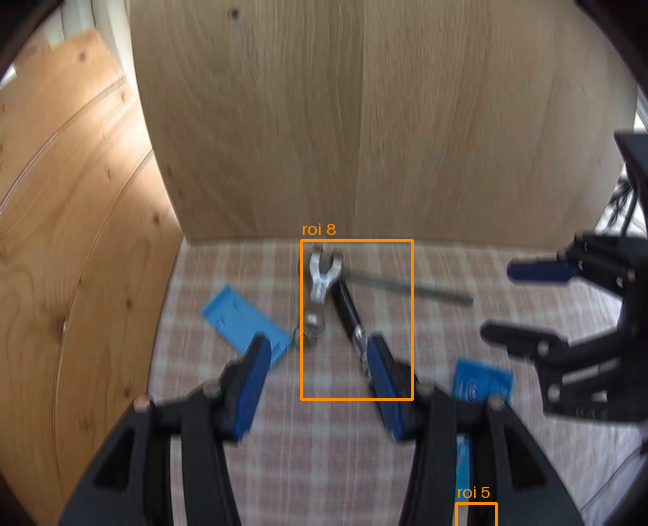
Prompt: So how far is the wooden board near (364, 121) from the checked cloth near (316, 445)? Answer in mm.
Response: 210mm

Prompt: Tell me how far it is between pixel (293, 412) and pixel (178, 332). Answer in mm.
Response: 115mm

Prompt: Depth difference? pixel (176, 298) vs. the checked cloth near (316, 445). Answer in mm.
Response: 55mm

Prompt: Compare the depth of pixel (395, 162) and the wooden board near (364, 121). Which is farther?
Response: pixel (395, 162)

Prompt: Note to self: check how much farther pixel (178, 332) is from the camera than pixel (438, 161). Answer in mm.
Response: 41mm

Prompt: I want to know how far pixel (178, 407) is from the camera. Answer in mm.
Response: 67mm

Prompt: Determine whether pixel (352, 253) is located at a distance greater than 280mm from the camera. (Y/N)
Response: N

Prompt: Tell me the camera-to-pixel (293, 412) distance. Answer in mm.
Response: 154mm

